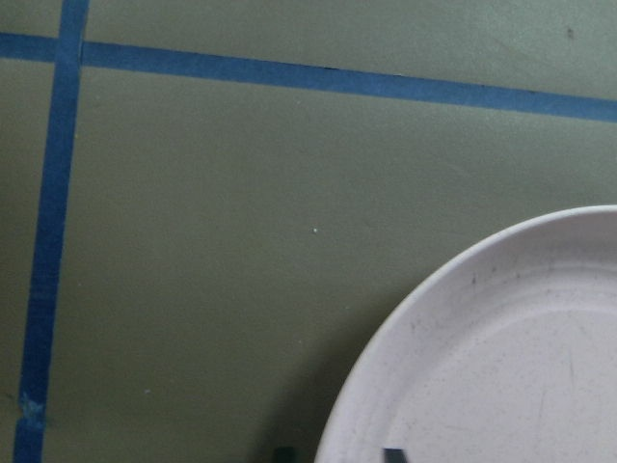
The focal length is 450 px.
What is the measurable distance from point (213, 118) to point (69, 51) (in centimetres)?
6.0

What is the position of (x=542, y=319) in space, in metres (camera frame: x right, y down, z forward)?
(0.093, 0.034, 0.178)

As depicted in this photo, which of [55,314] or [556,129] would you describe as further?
[556,129]

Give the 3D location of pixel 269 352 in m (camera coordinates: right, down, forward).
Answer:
(-0.015, 0.045, 0.172)

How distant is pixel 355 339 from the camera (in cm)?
17.6

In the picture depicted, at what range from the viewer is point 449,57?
188 mm

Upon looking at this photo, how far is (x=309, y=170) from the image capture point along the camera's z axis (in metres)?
0.179

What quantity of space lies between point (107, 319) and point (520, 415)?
0.531 feet

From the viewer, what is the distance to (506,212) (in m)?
0.186

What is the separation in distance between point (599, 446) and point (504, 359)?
52 mm

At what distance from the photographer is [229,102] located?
0.582ft

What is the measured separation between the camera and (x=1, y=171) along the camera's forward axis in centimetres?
16.7

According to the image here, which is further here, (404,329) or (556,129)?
(556,129)

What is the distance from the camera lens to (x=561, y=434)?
175mm

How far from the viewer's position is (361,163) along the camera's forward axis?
18.1 centimetres

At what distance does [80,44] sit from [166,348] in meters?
0.121

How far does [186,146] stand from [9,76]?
71 millimetres

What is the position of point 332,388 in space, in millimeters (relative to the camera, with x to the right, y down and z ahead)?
(9, 60, 174)

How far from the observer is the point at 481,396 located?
172 millimetres

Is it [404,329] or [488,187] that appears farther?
[488,187]

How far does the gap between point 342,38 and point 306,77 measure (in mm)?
23
